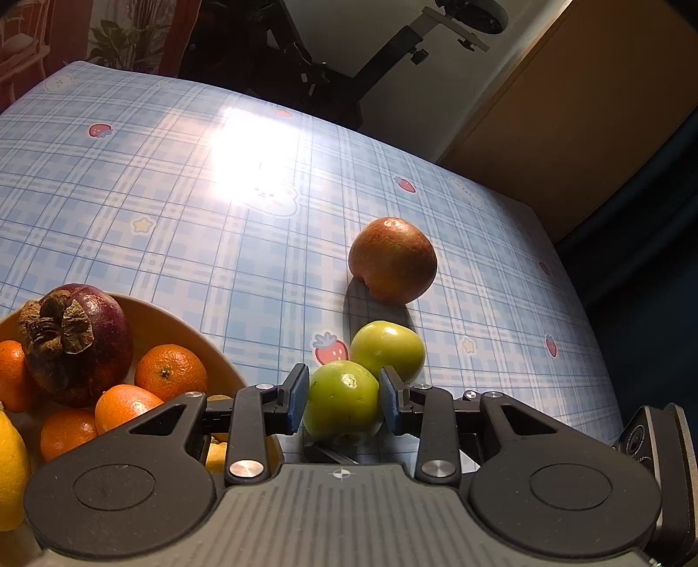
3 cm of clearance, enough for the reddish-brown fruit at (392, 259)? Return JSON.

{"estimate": false}

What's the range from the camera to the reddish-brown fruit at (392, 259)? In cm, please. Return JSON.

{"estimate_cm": 21.6}

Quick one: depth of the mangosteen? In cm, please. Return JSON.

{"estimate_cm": 9.7}

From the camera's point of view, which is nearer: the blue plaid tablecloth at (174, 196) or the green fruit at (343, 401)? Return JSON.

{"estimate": "green fruit"}

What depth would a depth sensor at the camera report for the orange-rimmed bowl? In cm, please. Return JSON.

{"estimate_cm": 15.1}

